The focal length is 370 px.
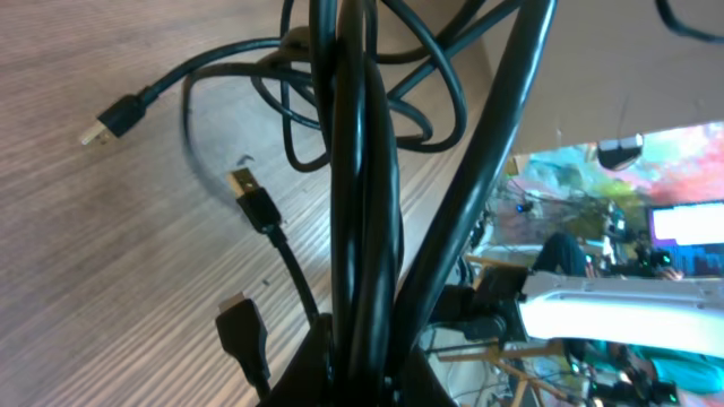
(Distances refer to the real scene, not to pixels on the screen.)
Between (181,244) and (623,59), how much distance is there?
0.810 metres

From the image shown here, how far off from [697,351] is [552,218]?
223.4cm

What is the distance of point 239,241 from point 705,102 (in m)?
0.826

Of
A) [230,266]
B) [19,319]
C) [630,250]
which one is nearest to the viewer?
[19,319]

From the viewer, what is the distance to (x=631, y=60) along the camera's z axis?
2.232 feet

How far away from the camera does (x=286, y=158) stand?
1.244 ft

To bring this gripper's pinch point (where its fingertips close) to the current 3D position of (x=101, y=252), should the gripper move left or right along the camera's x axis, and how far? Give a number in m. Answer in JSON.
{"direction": "left", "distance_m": 0.182}

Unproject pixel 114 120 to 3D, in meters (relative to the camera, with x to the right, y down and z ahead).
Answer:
(-0.177, -0.060, 0.259)

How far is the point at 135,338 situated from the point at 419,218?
1.301ft

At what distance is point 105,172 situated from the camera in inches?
10.17

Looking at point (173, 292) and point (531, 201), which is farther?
point (531, 201)

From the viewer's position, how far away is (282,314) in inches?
14.41

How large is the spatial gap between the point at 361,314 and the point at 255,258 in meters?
0.291

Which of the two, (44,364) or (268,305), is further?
(268,305)

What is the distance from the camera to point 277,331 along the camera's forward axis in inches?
14.18

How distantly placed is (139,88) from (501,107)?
0.295 m

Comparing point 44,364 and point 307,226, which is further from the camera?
point 307,226

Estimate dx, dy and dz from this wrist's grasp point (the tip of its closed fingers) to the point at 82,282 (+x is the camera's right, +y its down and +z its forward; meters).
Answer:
(-0.189, 0.019, 0.150)

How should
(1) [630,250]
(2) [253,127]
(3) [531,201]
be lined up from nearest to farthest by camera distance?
(2) [253,127], (1) [630,250], (3) [531,201]

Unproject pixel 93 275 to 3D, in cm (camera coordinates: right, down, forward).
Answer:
(-18.5, 4.9, 25.0)

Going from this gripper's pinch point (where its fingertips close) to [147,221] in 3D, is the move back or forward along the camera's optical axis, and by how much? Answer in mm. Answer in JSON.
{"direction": "forward", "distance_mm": 182}

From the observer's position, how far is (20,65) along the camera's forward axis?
22.8 cm

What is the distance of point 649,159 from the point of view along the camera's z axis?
1.891 meters

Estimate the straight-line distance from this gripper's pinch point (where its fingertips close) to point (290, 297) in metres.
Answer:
0.295

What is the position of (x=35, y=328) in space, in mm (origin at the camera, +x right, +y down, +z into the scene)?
(-204, 77, 226)

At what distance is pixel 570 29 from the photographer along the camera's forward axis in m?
0.704

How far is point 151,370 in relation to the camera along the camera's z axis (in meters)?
0.274
